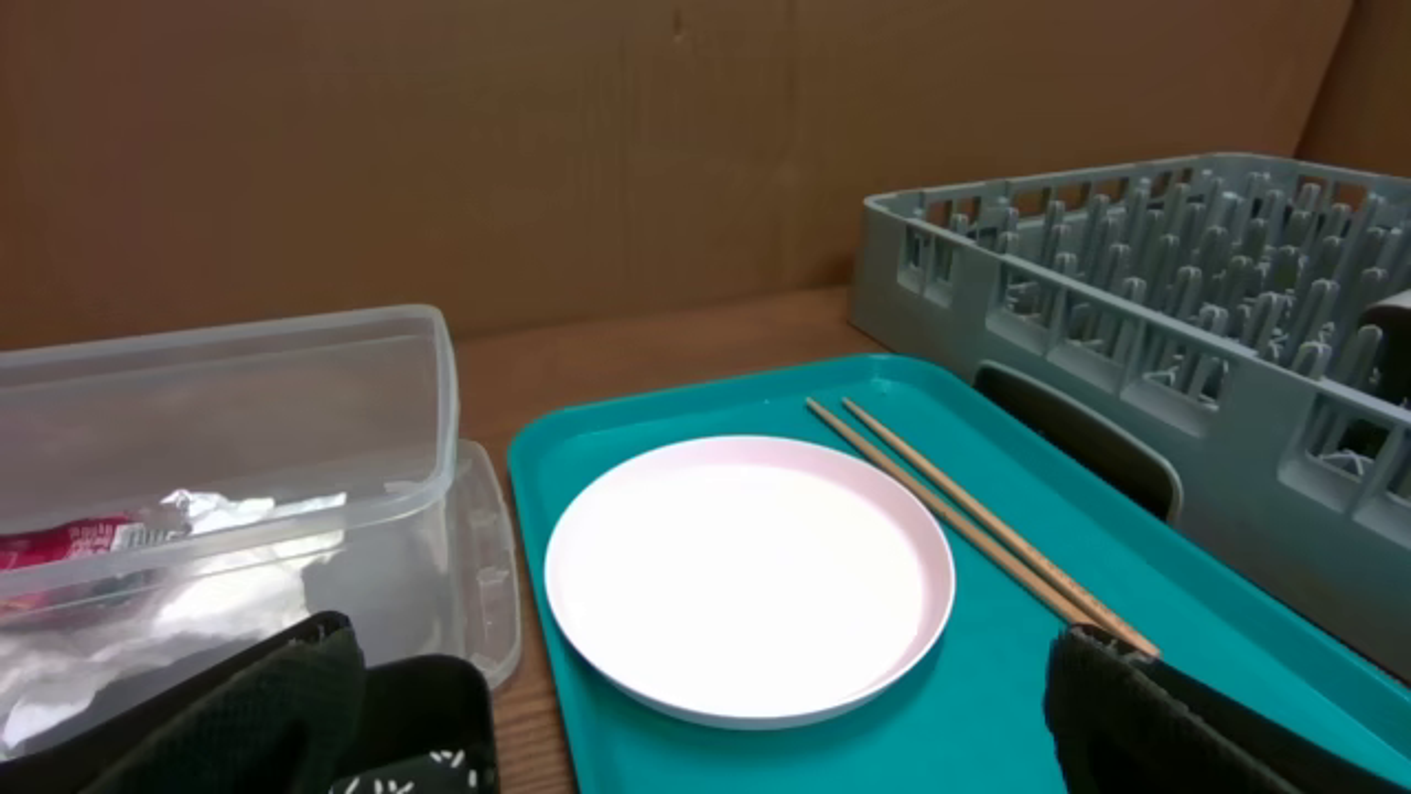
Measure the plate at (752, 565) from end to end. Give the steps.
Physical size ≈ 18.2 cm
Edge pixels: (545, 583), (953, 583)
Size in pixels = 953 - 545 = 408 px
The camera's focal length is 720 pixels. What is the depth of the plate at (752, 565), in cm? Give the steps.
Depth = focal length · physical size / size in pixels = 720 · 18.2 / 408 = 32.1 cm
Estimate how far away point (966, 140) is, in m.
0.669
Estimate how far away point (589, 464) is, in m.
0.430
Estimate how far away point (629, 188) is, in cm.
58.4
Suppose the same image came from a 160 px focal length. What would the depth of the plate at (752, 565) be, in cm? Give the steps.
Depth = focal length · physical size / size in pixels = 160 · 18.2 / 408 = 7.1 cm
